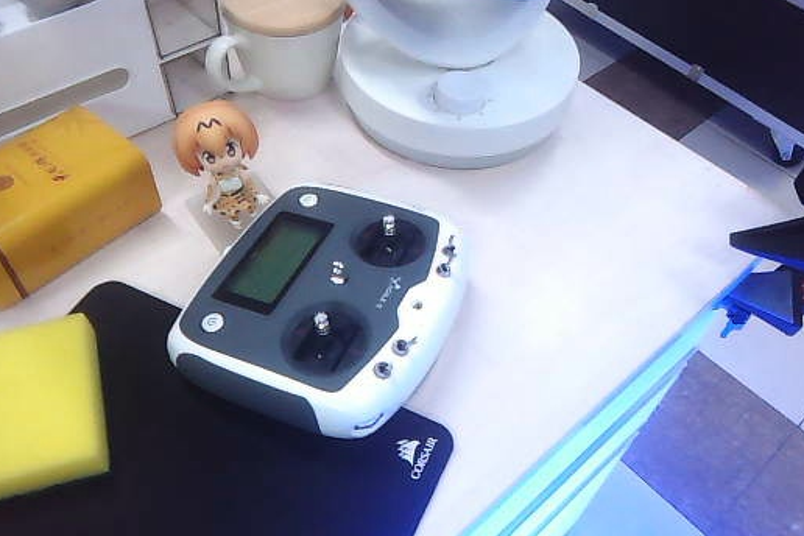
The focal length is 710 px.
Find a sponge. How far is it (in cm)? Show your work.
Location: (31, 405)
Edges: (16, 328), (38, 491)
Apparent size = √((38 - 16)² + (491 - 328)²) = 164 px
Real size ≈ 10.2 cm
Depth = focal length · real size / apparent size = 710 · 10.2 / 164 = 44.2 cm
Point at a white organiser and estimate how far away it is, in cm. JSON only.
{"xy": [28, 52], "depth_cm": 48.8}
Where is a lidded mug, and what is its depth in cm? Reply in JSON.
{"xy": [279, 30], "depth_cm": 56.7}
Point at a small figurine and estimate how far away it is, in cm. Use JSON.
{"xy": [220, 161], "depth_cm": 48.2}
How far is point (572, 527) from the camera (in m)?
1.194
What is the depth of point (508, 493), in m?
0.425
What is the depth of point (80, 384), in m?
0.415
